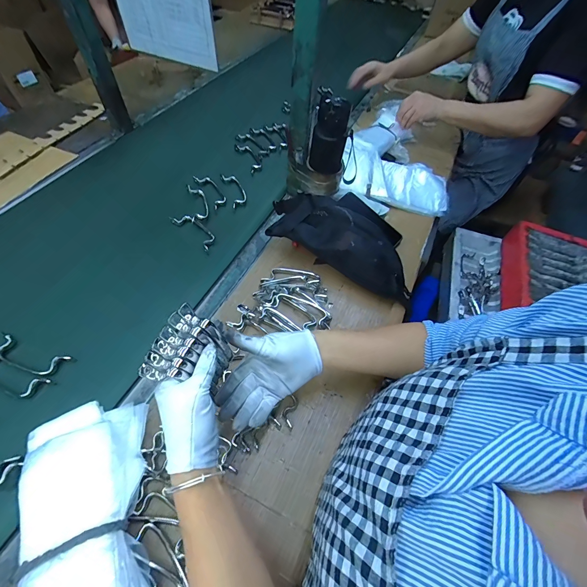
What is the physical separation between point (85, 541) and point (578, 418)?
17.78 inches

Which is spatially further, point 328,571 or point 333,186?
point 333,186

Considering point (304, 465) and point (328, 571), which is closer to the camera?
point (328, 571)

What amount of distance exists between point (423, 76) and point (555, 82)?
54.5cm

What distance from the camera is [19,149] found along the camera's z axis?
760 millimetres

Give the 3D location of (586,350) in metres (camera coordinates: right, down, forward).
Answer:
(0.209, 0.040, 0.214)

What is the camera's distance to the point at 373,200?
72.7 centimetres

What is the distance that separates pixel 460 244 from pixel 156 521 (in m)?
1.010

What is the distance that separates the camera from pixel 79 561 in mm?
308

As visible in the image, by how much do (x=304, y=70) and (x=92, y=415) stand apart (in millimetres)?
648

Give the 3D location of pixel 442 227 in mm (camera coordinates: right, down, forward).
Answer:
(524, -232, 1058)

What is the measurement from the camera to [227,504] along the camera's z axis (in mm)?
317

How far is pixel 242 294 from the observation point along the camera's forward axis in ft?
1.918

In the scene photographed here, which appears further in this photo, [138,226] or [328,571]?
[138,226]

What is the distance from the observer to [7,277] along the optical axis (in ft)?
2.449

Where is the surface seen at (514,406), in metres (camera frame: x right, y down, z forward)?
(0.163, 0.083, 0.223)

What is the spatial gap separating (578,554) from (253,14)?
6.396ft

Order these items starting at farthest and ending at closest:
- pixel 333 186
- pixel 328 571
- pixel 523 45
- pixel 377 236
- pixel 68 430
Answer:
1. pixel 523 45
2. pixel 333 186
3. pixel 377 236
4. pixel 68 430
5. pixel 328 571

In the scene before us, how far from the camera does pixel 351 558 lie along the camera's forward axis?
21.7cm

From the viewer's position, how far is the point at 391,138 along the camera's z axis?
85.7 centimetres

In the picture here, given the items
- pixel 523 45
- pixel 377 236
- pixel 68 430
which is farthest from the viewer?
pixel 523 45

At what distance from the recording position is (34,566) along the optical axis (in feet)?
1.009

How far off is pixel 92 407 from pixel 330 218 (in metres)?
0.508
